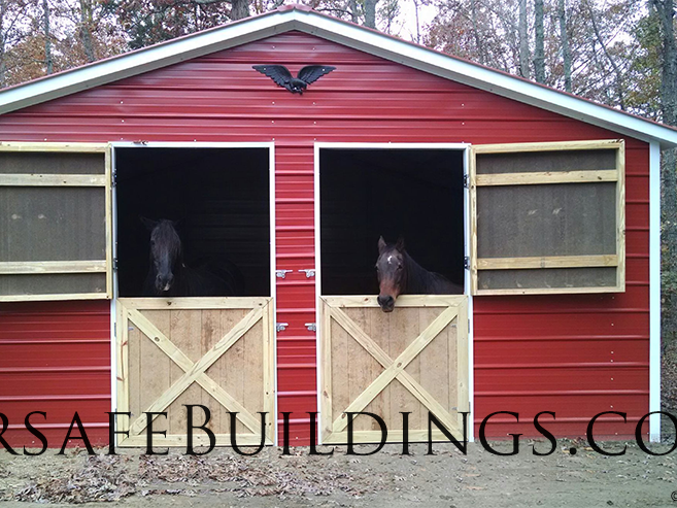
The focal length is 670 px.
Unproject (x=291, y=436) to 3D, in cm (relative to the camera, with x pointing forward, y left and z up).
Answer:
(586, 41, -159)

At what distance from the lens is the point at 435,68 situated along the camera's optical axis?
6001 millimetres

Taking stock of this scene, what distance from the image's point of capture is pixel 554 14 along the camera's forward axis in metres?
19.1

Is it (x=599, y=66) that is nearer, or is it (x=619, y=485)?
(x=619, y=485)

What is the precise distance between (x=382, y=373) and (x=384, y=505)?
1515 mm

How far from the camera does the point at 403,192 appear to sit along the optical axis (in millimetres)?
10657

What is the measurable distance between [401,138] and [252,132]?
51.8 inches

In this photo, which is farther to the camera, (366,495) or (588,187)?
(588,187)

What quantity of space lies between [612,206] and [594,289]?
730mm

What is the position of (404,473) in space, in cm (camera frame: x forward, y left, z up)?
(528, -51, -171)

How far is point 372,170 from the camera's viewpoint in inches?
410

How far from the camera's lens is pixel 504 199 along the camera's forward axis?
5919mm

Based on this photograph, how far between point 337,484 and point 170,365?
182 cm

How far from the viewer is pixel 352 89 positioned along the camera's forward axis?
5988mm

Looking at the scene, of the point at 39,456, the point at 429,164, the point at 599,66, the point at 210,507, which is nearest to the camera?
the point at 210,507

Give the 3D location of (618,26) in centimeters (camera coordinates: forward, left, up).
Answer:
(1941, -786, 640)

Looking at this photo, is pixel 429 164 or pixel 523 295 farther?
pixel 429 164

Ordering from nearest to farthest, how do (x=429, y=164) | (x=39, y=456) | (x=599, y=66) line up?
(x=39, y=456) < (x=429, y=164) < (x=599, y=66)

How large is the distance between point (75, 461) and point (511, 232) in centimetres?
412

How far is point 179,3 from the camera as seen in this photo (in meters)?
14.9

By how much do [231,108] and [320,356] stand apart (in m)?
2.30

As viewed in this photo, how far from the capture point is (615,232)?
5935 millimetres

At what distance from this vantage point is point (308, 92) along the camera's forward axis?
5.94 metres
